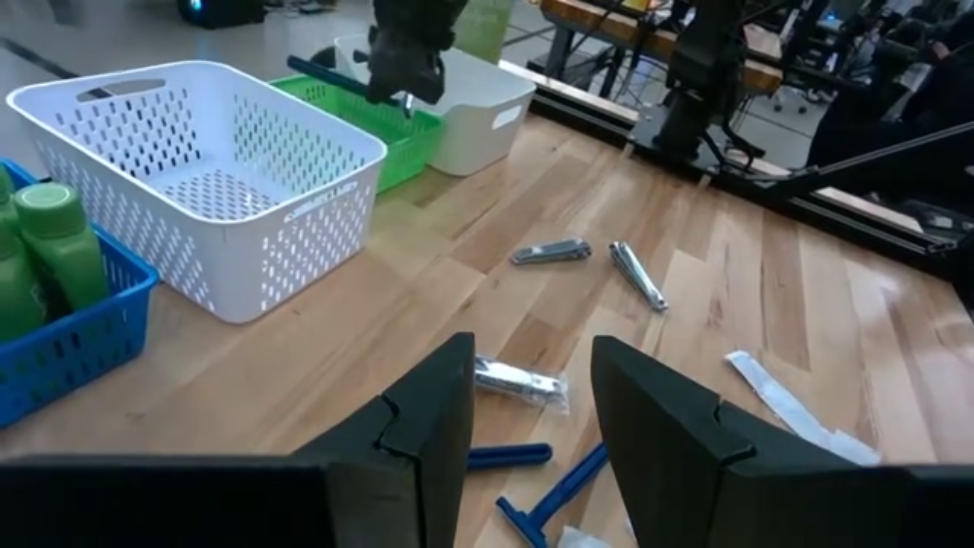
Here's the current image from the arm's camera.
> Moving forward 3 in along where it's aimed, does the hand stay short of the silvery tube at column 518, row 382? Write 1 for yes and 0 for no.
1
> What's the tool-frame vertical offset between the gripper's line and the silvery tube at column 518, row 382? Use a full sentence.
To bring the jaws onto the silvery tube at column 518, row 382 vertically in the wrist view, the gripper should travel 4.5 in down.
